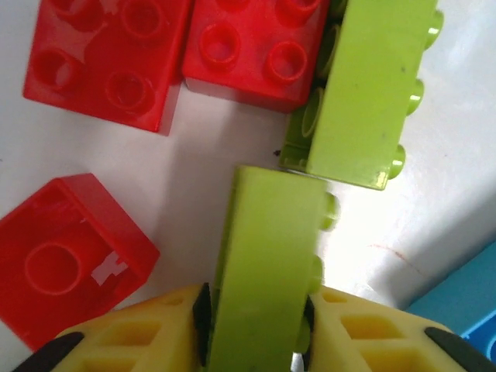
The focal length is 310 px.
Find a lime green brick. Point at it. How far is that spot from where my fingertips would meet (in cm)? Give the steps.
Where the fingertips would meet: pixel (253, 298), depth ≈ 9.4 cm
Lime green brick: pixel (342, 137), depth ≈ 6.5 cm
Ahead = object depth - fingertip depth = 6.5 - 9.4 = -2.9 cm
Right of the fingertips ≈ 1.8 cm
Down from the fingertips ≈ -4.5 cm
Straight-line distance = √(ahead² + right² + down²) = √((-2.9)² + 1.8² + (-4.5)²) = 5.6 cm
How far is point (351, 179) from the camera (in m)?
0.067
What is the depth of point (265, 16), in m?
0.072
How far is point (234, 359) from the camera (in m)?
0.069
